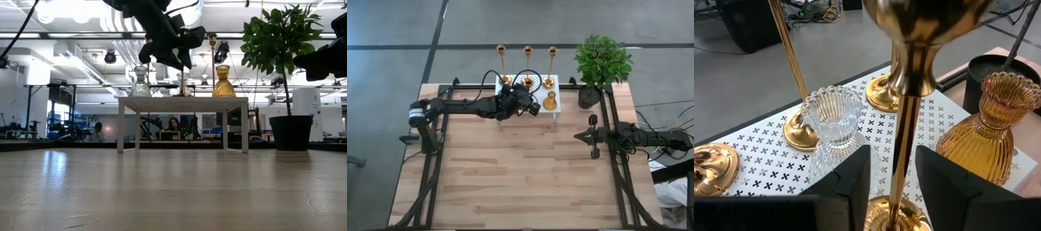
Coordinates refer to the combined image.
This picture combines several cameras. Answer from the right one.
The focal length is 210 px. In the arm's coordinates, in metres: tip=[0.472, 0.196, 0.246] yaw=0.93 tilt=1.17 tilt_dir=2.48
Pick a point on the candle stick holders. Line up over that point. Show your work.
Candle stick holders: pixel (904, 122)
Spot straight below the gripper: (882, 214)
Error right in the picture ≈ -0.001 m
Error up in the picture ≈ -0.013 m, after correcting for the viewing angle (in raw pixels, the point is above the landing spot)
Picture right, in the arm's axes = (cos(yaw), sin(yaw)) = (cos(0.93), sin(0.93)) = (0.598, 0.802)
Picture up, in the arm's axes = (-sin(yaw), cos(yaw)) = (-0.802, 0.598)
Move = error right · picture right + error up · picture up = -0.001 · (0.598, 0.802) + (-0.013) · (-0.802, 0.598) = (0.010, -0.009) m
Goal = tip + move = (0.472, 0.196) + (0.010, -0.009) = (0.482, 0.187) m
Distance to move = √(0.010² + (-0.009)²) = 0.013 m
Lined up before moving (within 0.02 m)? 0.013 < 0.02, so yes
